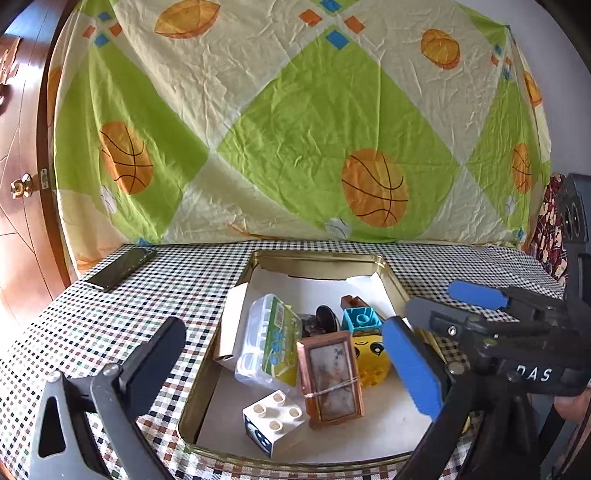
The camera is separated from the tin at (318, 257) by 35 cm.
The spot at pixel (436, 303) sits 12 cm from the camera.
The spot at pixel (321, 110) lies at roughly 38 cm from the camera.
The distance of the spot at pixel (382, 246) from the tin at (318, 257) is about 23 cm.
In camera coordinates, the spot at pixel (382, 246) has a depth of 51 cm.
The estimated depth of the spot at pixel (353, 314) from the camera is 23 cm.
The camera is separated from the spot at pixel (296, 208) by 47 cm.
